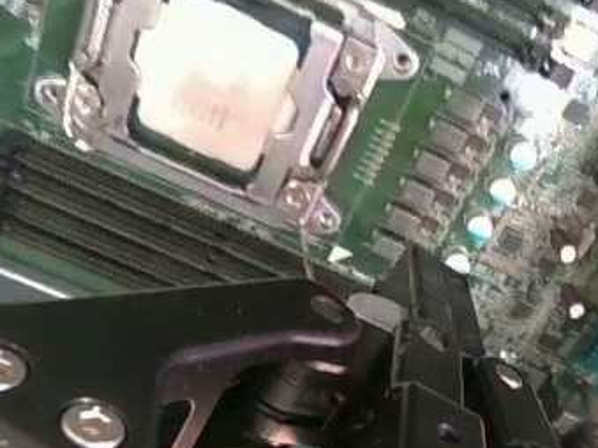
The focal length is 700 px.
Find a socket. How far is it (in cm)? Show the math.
Position in the image: (219, 66)
Edges: (87, 7), (353, 134)
Apparent size = √((353 - 87)² + (134 - 7)²) = 295 px
Actual size ≈ 8.4 cm
Distance = focal length × actual size / apparent size = 700 × 8.4 / 295 = 19.9 cm
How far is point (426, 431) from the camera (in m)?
0.09
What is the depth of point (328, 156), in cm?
21.9
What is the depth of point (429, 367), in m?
0.11
